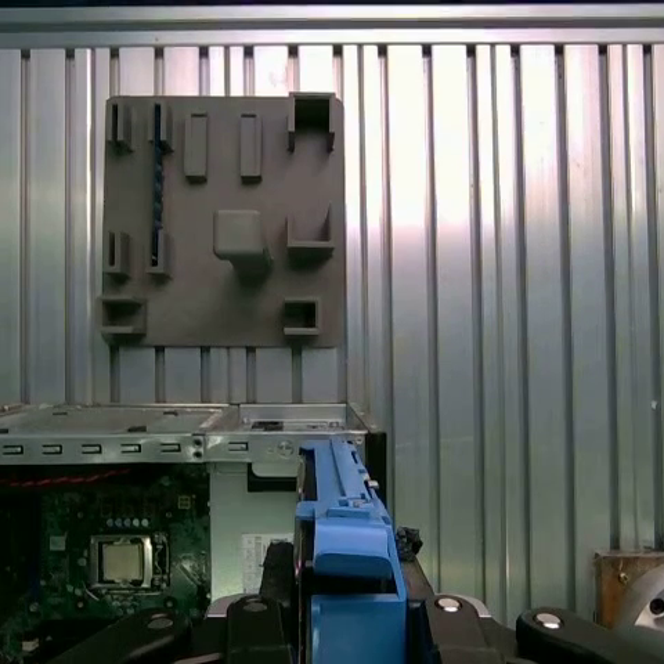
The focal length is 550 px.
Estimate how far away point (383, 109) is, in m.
0.483
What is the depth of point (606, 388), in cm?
47.9
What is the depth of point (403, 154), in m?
0.481
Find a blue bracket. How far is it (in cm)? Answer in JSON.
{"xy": [360, 625], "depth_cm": 11.2}
